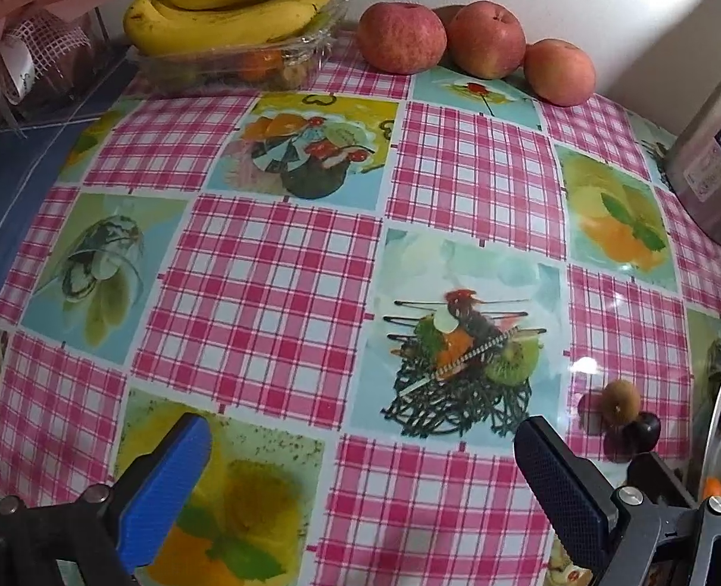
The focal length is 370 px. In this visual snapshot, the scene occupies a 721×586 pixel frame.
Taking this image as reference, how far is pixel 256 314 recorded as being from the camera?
0.639ft

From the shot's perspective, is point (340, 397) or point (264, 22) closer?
point (340, 397)

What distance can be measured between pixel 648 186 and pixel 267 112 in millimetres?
349

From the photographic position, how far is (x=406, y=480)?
0.163 metres

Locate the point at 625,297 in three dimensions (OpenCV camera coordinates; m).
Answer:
(0.186, 0.001, 0.208)

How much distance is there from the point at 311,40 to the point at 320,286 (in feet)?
0.641

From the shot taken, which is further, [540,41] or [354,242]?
[540,41]

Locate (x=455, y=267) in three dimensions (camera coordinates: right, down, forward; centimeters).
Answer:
(5.6, -1.5, 21.0)

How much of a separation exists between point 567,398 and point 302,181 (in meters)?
0.212

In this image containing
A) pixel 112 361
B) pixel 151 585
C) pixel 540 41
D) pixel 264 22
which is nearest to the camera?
pixel 151 585

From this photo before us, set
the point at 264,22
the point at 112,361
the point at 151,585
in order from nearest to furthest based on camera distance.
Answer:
the point at 151,585 → the point at 112,361 → the point at 264,22

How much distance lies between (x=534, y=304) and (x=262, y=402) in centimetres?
16.5

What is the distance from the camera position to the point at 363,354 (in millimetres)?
189

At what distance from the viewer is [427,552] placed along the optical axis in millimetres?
147

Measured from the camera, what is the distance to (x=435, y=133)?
253mm

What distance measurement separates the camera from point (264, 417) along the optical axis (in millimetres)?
173

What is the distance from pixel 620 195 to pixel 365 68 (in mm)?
253

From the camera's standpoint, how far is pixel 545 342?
7.63 inches

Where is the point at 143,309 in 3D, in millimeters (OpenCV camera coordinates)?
(-131, 9, 193)

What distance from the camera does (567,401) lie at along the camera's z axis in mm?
180

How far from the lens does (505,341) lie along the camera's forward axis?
0.193m
